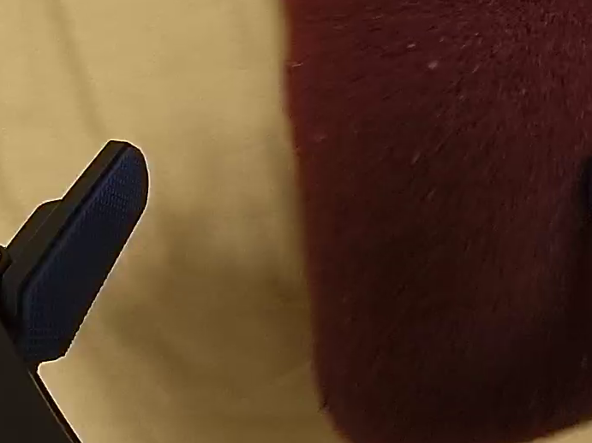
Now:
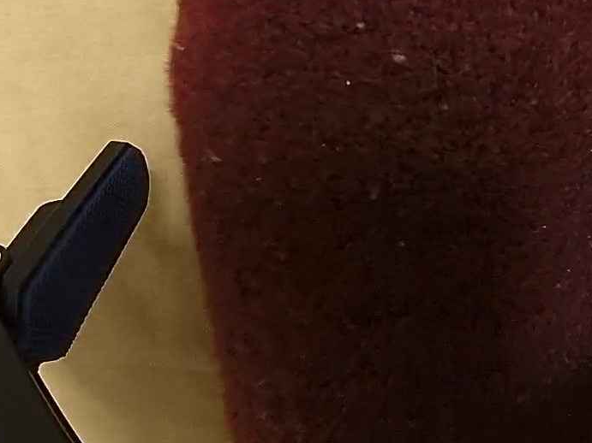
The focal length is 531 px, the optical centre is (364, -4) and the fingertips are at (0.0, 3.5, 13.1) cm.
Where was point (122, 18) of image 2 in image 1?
[220, 42]
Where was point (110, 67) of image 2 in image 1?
[213, 79]
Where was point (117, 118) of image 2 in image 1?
[218, 117]
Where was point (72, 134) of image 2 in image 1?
[180, 130]
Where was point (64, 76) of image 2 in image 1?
[176, 87]
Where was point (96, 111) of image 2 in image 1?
[202, 112]
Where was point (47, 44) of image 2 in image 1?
[161, 63]
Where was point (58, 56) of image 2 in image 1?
[171, 72]
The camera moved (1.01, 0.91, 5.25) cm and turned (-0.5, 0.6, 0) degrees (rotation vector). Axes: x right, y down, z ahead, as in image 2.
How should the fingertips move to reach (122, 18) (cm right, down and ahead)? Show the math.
In image 1: (220, 42)
Lens distortion: too large to triangulate
Estimated depth ≈ 12.2 cm
Right of the camera ≈ -6.0 cm
Down from the camera ≈ 0.5 cm
Offset = (right, down, depth) - fingertips = (-6.0, 0.5, 12.2) - (0.0, 3.5, 13.1) = (-6.0, -3.0, -0.9) cm
Between the fingers? no
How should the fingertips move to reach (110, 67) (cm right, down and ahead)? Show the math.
In image 1: (213, 79)
Lens distortion: too large to triangulate
Estimated depth ≈ 11.9 cm
Right of the camera ≈ -6.3 cm
Down from the camera ≈ 1.8 cm
Offset = (right, down, depth) - fingertips = (-6.3, 1.8, 11.9) - (0.0, 3.5, 13.1) = (-6.3, -1.7, -1.2) cm
Between the fingers? no
